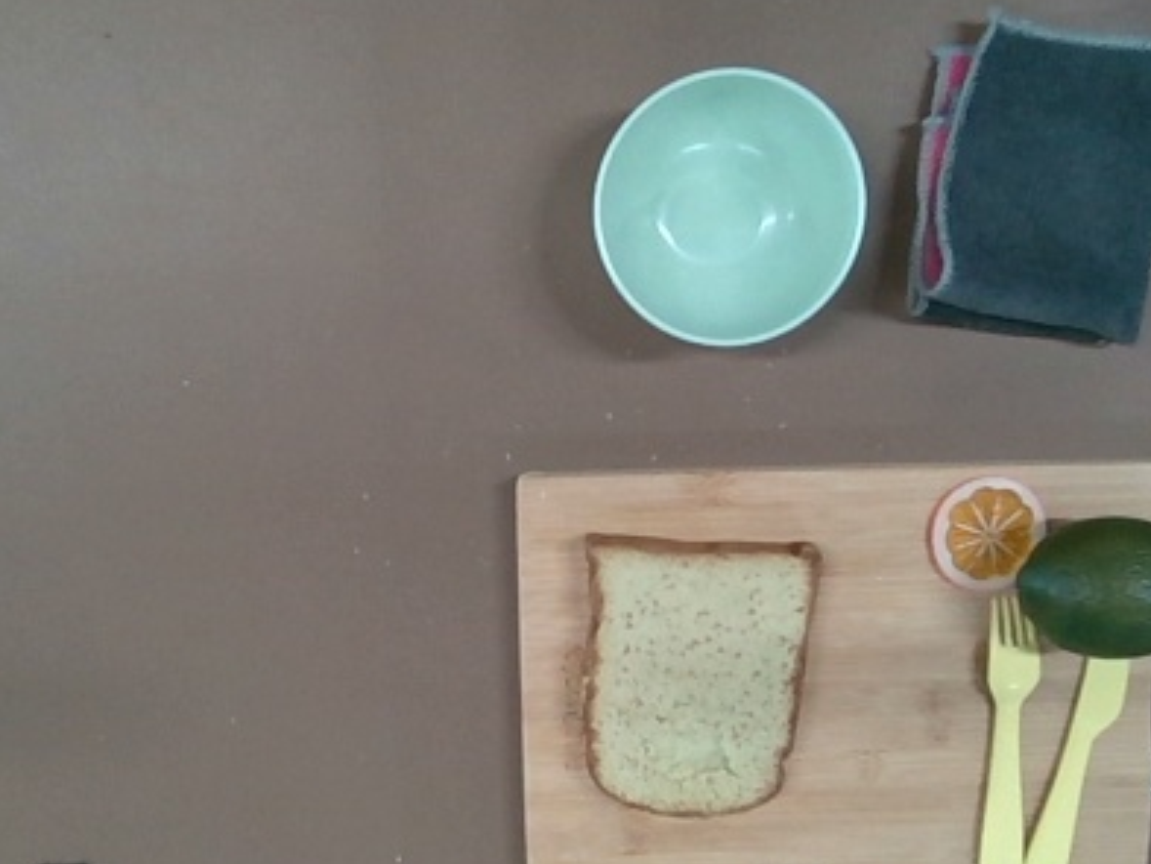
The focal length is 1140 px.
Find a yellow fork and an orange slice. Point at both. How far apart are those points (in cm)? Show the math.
Yellow fork: pixel (1011, 631), depth ~ 56.5 cm
Orange slice: pixel (991, 519), depth ~ 55.8 cm
Offset in the image plane ~ 5.8 cm
Depth offset = 56.5 - 55.8 = 0.7 cm
Total distance = sqrt(offset in the image plane**2 + depth offset**2) = sqrt(5.8**2 + 0.7**2) = 5.8 cm
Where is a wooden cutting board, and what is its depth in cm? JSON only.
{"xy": [874, 812], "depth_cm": 59.5}
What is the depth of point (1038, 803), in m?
0.586
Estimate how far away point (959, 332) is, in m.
0.558
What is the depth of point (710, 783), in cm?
57.1
